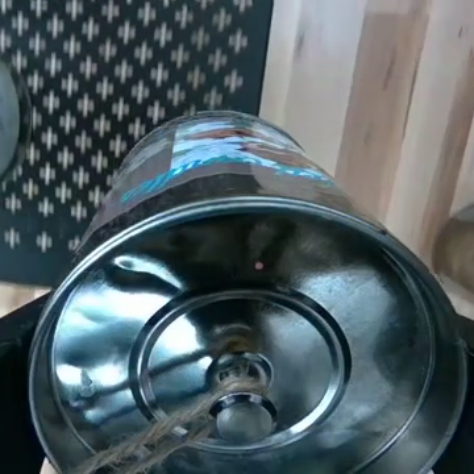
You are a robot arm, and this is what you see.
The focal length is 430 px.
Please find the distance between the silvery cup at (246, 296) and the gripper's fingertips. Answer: 4.0 cm.
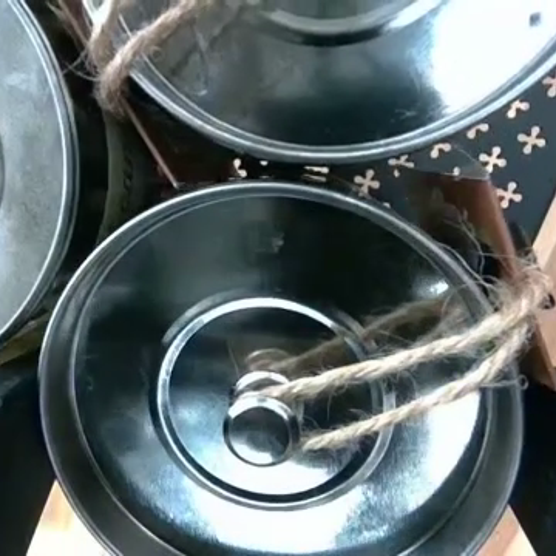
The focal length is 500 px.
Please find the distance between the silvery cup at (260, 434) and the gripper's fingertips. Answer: 3.0 cm.
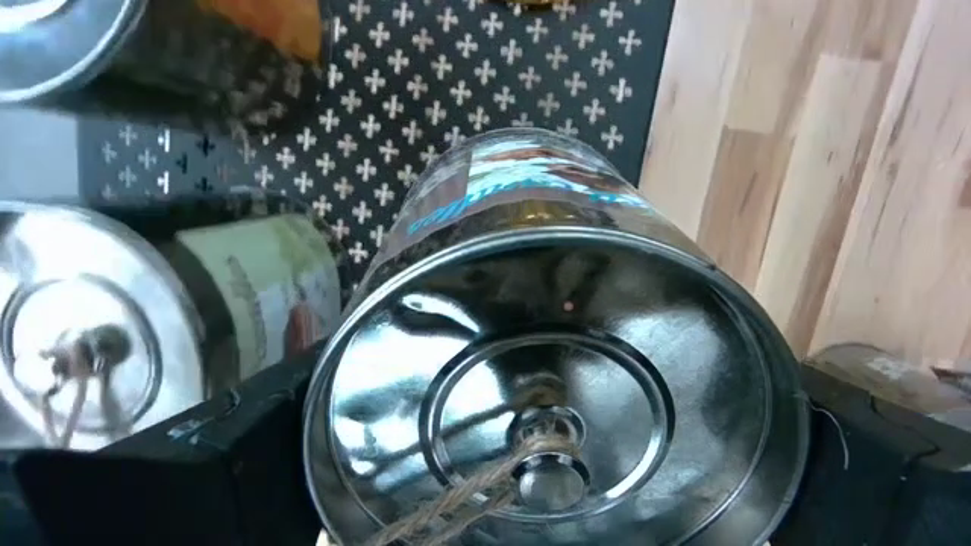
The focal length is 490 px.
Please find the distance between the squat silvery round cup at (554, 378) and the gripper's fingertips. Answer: 3.7 cm.
